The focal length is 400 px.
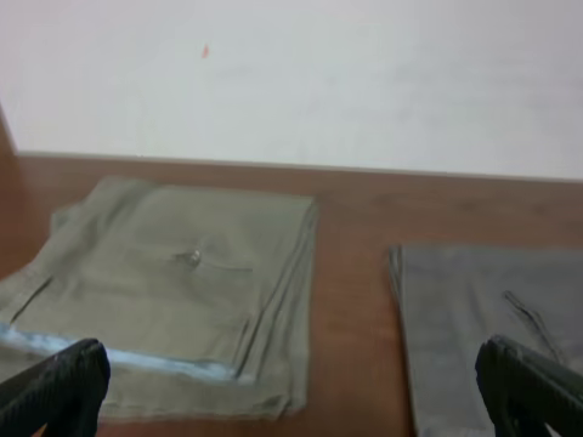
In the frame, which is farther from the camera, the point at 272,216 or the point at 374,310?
the point at 272,216

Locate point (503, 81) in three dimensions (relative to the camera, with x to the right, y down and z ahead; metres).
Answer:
(0.282, -0.182, 0.519)

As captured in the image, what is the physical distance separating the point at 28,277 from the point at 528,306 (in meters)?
0.41

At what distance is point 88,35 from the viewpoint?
543 mm

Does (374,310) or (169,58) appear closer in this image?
(374,310)

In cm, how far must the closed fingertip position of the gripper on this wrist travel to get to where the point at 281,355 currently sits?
20.9

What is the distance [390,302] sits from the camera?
1.171 ft

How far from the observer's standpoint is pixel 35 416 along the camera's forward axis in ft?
0.23

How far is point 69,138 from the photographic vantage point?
0.63 meters

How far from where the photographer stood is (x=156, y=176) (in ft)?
1.91

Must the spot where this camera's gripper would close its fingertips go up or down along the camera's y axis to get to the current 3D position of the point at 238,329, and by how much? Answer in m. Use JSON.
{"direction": "down", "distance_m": 0.050}

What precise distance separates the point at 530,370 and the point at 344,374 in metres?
0.23

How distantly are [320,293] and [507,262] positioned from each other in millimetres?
177

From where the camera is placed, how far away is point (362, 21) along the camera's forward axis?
0.50 meters

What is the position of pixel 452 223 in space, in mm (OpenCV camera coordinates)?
(195, 7, 474)

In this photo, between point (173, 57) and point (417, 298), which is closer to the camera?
point (417, 298)

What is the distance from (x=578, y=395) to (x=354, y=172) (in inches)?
21.37

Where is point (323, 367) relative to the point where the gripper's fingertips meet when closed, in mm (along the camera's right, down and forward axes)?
(24, 78, 201)

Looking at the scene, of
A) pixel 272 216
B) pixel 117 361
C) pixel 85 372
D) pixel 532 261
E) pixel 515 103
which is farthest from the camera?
pixel 515 103

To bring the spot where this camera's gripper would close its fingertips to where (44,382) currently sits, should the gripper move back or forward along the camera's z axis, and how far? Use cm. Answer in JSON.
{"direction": "back", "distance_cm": 2.3}

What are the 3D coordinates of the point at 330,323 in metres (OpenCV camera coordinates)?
(0.034, 0.089, 0.334)

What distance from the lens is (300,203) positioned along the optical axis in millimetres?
464

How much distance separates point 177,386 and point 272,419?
0.07m

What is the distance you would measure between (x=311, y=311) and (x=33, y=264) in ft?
0.80

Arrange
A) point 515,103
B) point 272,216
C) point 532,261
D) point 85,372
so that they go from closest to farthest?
point 85,372, point 532,261, point 272,216, point 515,103

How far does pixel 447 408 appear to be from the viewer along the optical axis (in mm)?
253

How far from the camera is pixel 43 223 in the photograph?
46.7 cm
